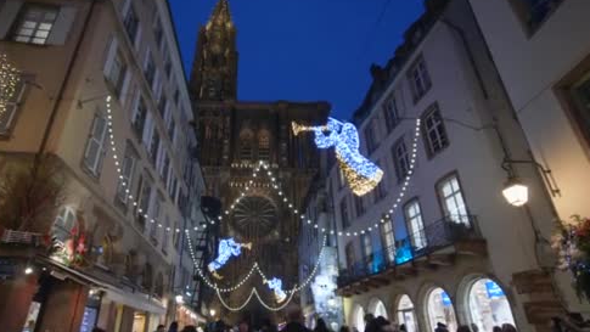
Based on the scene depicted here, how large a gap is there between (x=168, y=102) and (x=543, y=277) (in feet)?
55.1

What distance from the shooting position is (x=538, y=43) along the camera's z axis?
7134 millimetres

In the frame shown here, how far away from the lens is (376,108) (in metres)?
17.8

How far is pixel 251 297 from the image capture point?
40.8m

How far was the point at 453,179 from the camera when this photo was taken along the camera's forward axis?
1177 cm

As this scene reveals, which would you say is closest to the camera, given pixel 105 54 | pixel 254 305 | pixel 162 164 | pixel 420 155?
pixel 105 54

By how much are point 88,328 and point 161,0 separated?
13.6m

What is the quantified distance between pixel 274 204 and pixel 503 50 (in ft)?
126

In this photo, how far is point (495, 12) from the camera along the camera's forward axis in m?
8.32

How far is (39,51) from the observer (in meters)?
8.97

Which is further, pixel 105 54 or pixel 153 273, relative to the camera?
pixel 153 273

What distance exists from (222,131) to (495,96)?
132ft

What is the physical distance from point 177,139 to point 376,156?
11579 millimetres

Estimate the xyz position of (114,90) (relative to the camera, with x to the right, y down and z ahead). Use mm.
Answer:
(-6100, -2549, 10781)

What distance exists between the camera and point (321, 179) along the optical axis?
26585 millimetres

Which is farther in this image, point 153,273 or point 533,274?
point 153,273

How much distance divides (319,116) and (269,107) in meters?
7.93

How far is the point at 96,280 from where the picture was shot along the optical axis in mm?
8283

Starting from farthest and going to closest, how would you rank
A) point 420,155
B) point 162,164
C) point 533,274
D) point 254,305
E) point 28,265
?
1. point 254,305
2. point 162,164
3. point 420,155
4. point 533,274
5. point 28,265

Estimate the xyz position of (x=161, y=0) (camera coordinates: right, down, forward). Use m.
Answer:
(-6.18, -7.61, 14.86)

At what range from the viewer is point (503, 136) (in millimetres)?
10175

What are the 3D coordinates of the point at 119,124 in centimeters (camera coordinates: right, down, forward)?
(-613, -144, 1112)

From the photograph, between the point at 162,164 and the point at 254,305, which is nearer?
the point at 162,164
